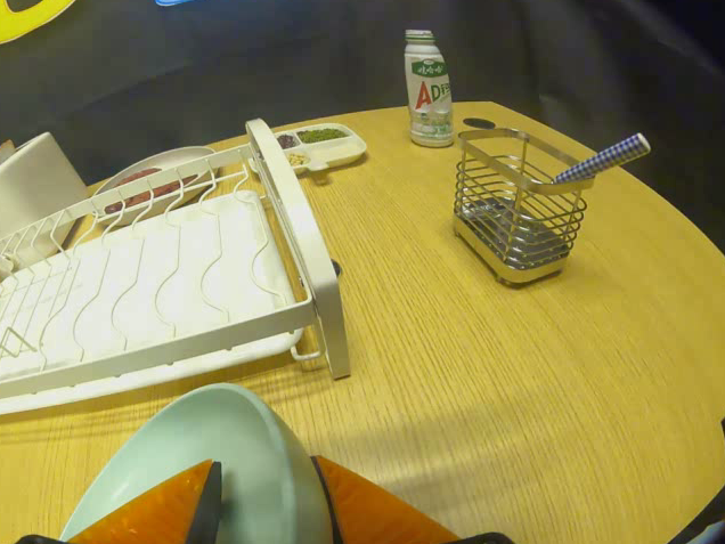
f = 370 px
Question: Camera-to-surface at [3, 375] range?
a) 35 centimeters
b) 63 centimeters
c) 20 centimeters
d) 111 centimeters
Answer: c)

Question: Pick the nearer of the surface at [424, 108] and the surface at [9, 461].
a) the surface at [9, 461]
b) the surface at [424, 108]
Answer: a)

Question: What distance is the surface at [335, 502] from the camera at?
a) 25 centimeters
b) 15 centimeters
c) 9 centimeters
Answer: c)

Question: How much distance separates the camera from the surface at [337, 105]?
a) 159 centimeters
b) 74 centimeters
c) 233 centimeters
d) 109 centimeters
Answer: b)

